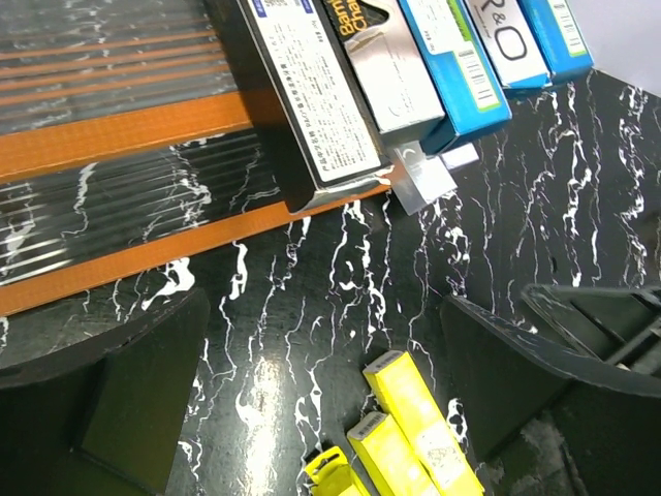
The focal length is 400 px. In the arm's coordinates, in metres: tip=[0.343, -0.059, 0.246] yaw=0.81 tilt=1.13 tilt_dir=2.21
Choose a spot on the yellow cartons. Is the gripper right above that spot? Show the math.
Yellow cartons: at (413, 429)
Where the gripper would land: (239, 327)
Offset right in the picture ≈ 0.162 m
Offset up in the picture ≈ -0.090 m
Picture right, in the arm's axes = (cos(yaw), sin(yaw)) = (cos(0.81), sin(0.81)) = (0.689, 0.724)
Picture up, in the arm's axes = (-sin(yaw), cos(yaw)) = (-0.724, 0.689)
Move = offset right · picture right + offset up · picture up = 0.162 · (0.689, 0.724) + (-0.090) · (-0.724, 0.689) = (0.177, 0.055) m
Goal = tip + move = (0.343, -0.059) + (0.177, 0.055) = (0.520, -0.004) m
Distance to move = √(0.177² + 0.055²) = 0.185 m
Lined up (within 0.02 m)? 0.185 ≥ 0.02, so no
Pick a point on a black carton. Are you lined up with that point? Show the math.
Black carton: at (310, 103)
Where the gripper would land: (239, 327)
Offset right in the picture ≈ 0.002 m
Offset up in the picture ≈ 0.105 m
Picture right, in the arm's axes = (cos(yaw), sin(yaw)) = (cos(0.81), sin(0.81)) = (0.689, 0.724)
Picture up, in the arm's axes = (-sin(yaw), cos(yaw)) = (-0.724, 0.689)
Move = offset right · picture right + offset up · picture up = 0.002 · (0.689, 0.724) + 0.105 · (-0.724, 0.689) = (-0.075, 0.074) m
Goal = tip + move = (0.343, -0.059) + (-0.075, 0.074) = (0.268, 0.015) m
Distance to move = √((-0.075)² + 0.074²) = 0.105 m
Lined up (within 0.02 m)? 0.105 ≥ 0.02, so no
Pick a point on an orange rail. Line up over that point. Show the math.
Orange rail: at (124, 126)
Where the gripper would land: (239, 327)
Offset right in the picture ≈ -0.087 m
Offset up in the picture ≈ 0.096 m
Picture right, in the arm's axes = (cos(yaw), sin(yaw)) = (cos(0.81), sin(0.81)) = (0.689, 0.724)
Picture up, in the arm's axes = (-sin(yaw), cos(yaw)) = (-0.724, 0.689)
Move = offset right · picture right + offset up · picture up = -0.087 · (0.689, 0.724) + 0.096 · (-0.724, 0.689) = (-0.129, 0.003) m
Goal = tip + move = (0.343, -0.059) + (-0.129, 0.003) = (0.214, -0.056) m
Distance to move = √((-0.129)² + 0.003²) = 0.129 m
Already lined up (within 0.02 m)? 0.129 ≥ 0.02, so no
